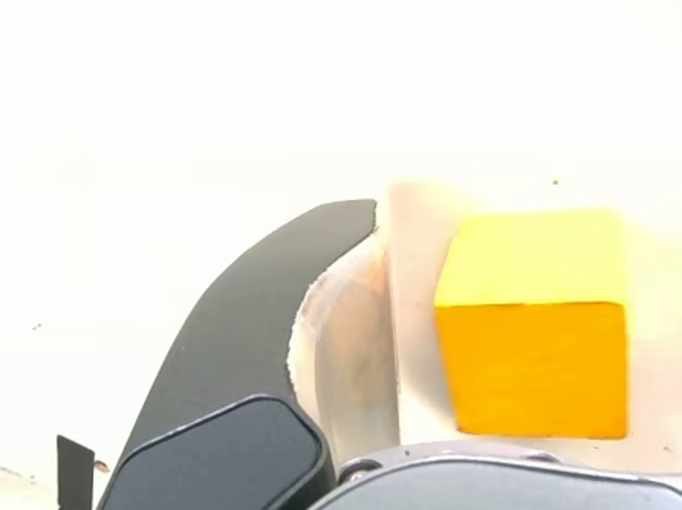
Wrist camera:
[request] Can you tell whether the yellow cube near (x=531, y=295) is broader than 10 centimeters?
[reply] nope
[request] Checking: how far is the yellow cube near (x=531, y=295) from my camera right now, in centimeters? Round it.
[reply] 12 centimeters
